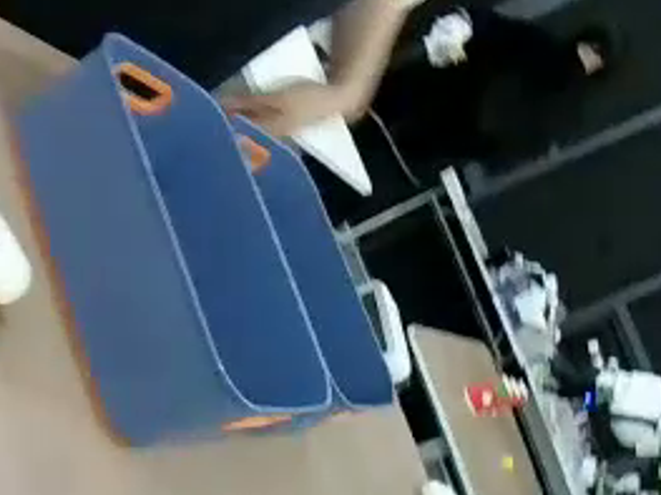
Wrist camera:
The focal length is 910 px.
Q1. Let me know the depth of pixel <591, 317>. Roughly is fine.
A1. The depth at pixel <591, 317> is 4.0 m.

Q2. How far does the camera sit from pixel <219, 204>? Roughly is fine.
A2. The depth at pixel <219, 204> is 0.8 m.

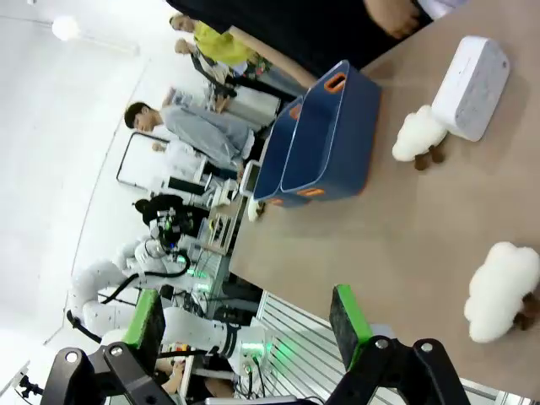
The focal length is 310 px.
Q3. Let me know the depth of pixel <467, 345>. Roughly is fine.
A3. The depth at pixel <467, 345> is 0.3 m.

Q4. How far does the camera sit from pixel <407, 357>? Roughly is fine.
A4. The depth at pixel <407, 357> is 0.1 m.

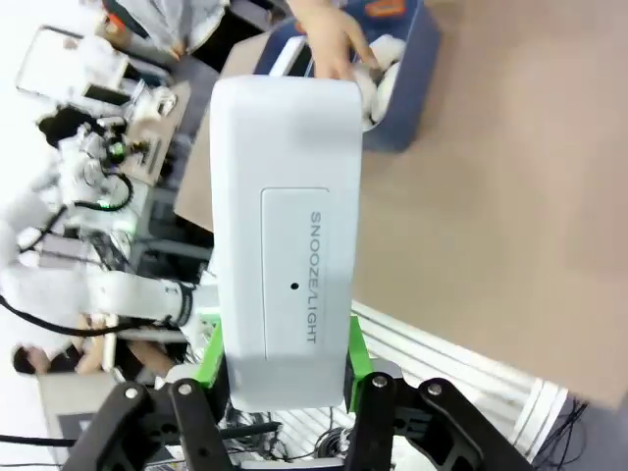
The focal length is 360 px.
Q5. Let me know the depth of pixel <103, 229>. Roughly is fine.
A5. The depth at pixel <103, 229> is 1.8 m.

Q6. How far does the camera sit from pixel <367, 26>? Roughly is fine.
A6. The depth at pixel <367, 26> is 0.6 m.

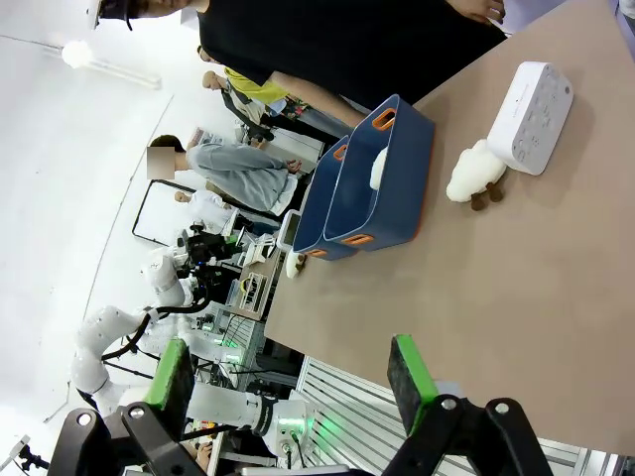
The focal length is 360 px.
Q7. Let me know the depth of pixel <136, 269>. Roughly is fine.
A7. The depth at pixel <136, 269> is 4.5 m.

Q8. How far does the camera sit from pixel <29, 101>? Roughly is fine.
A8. The depth at pixel <29, 101> is 3.7 m.

